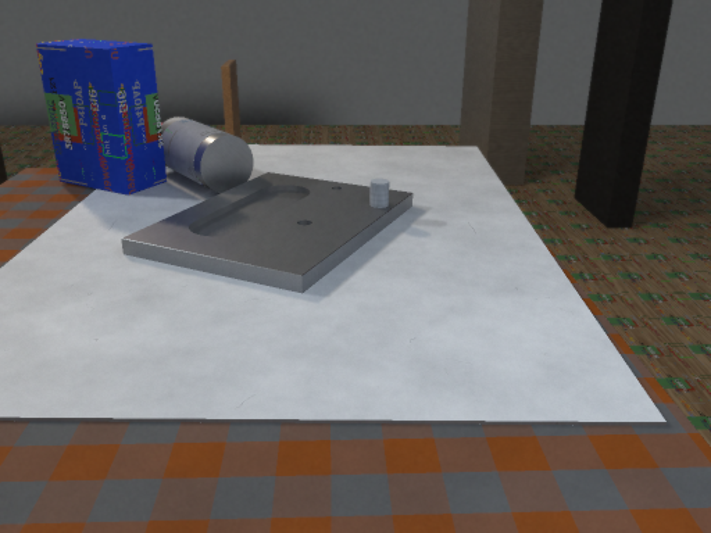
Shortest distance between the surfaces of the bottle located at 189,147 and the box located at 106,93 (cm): 0.5
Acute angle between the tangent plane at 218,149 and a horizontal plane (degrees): 89
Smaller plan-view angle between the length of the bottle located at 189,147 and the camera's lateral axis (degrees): 52
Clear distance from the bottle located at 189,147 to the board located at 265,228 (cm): 0.8
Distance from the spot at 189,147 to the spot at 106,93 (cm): 9.2
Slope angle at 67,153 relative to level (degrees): 90
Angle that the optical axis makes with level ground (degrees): 23
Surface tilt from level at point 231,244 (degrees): 0
